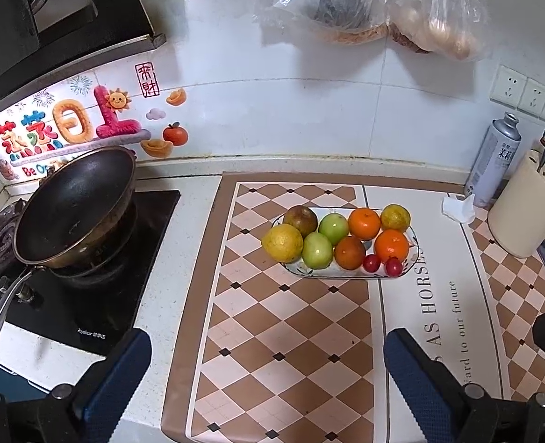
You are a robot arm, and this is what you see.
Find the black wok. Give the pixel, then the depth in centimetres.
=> [75, 206], 55 centimeters
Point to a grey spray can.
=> [492, 161]
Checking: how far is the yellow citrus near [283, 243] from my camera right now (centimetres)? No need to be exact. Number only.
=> 44
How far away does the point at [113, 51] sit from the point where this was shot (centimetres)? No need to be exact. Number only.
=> 38
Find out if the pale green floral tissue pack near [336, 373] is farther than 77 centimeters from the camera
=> No pale green floral tissue pack in view
